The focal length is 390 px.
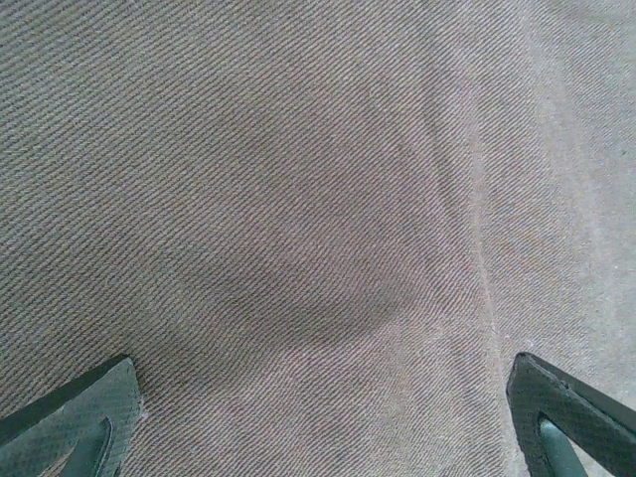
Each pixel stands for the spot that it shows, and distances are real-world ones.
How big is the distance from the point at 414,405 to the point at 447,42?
12.4 centimetres

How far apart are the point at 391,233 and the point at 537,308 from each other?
7.6cm

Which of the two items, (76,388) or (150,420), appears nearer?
(76,388)

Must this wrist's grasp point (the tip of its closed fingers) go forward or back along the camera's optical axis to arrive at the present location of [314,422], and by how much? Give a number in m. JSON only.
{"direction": "forward", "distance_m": 0.023}

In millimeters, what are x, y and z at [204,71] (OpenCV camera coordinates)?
(-29, -44, 100)

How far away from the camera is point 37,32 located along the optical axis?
86 millimetres

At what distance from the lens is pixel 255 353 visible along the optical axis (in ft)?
0.362

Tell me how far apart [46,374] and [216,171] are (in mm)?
64

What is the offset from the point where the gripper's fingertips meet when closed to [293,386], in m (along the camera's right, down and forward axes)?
(-0.008, 0.010, 0.020)

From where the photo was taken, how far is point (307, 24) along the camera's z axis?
0.361 ft

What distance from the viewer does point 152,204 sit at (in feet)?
0.321

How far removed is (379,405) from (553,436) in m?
0.056

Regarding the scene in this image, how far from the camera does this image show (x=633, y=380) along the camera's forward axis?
0.182m

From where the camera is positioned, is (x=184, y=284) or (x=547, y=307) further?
(x=547, y=307)

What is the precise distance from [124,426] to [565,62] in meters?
0.193

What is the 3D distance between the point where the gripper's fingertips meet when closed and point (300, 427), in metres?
0.032

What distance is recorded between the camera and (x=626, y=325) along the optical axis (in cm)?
17.8

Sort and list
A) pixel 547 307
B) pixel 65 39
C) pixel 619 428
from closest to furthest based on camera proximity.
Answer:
pixel 619 428 < pixel 65 39 < pixel 547 307

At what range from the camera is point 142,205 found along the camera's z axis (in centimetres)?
9.7

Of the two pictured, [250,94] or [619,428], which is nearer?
[619,428]

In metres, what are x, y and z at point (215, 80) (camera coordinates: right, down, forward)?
(-0.027, -0.042, 0.101)

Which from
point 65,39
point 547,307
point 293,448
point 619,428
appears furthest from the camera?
point 547,307

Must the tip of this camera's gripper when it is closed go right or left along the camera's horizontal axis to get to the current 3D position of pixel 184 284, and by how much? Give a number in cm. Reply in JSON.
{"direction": "left", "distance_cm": 3.6}

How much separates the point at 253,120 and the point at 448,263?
0.081 m

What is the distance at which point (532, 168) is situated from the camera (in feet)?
0.484

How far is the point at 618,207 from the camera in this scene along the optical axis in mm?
170

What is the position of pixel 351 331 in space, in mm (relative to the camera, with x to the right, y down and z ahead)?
(11, 28, 122)
